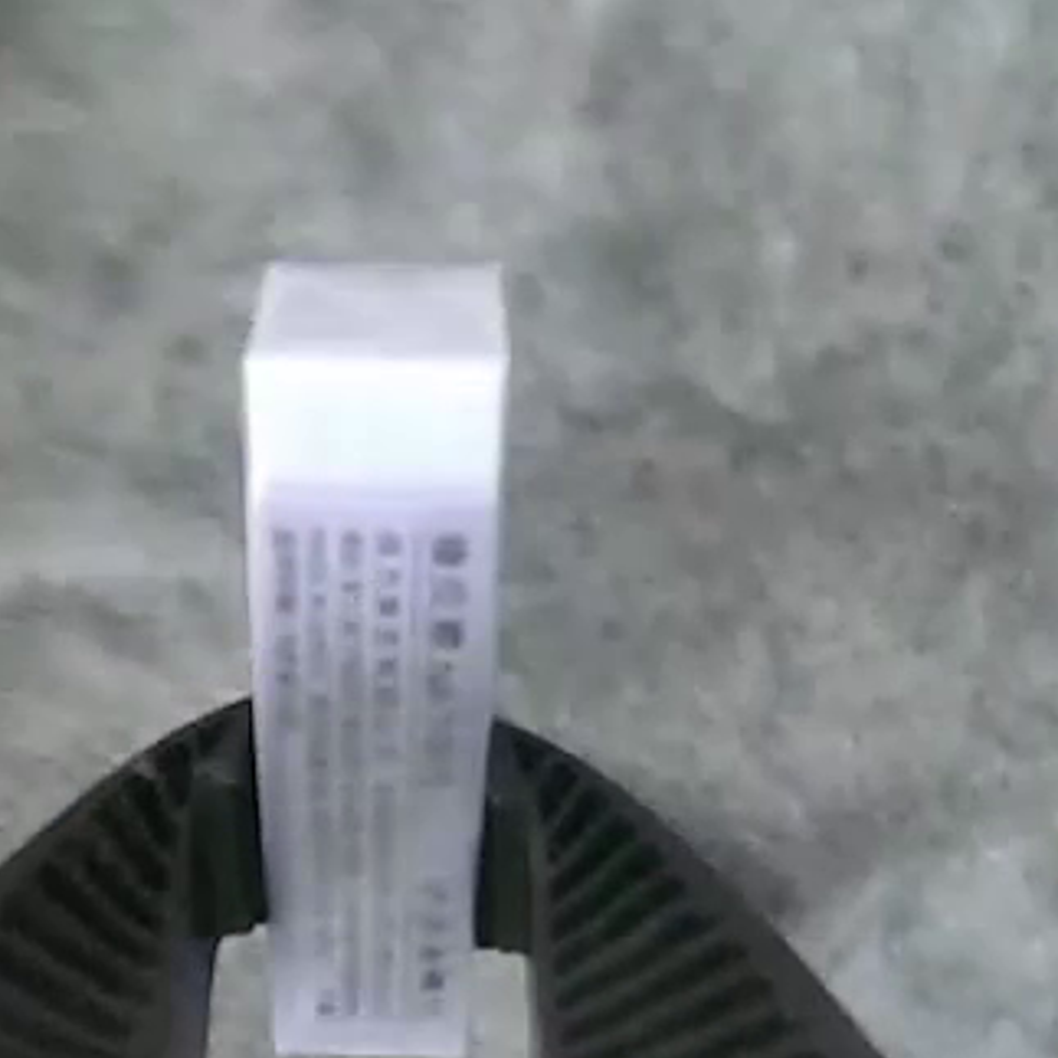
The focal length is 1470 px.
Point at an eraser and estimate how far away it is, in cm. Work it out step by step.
Pixel: (375, 470)
Endpoints: (254, 658), (496, 663)
Apparent size = sqrt((496 - 254)^2 + (663 - 658)^2) = 242 px
True size ≈ 1.9 cm
Depth = focal length * true size / apparent size = 1470 * 1.9 / 242 = 11.5 cm
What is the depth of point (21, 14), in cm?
14.3
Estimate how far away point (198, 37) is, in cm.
14.3
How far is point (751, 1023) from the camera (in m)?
0.094
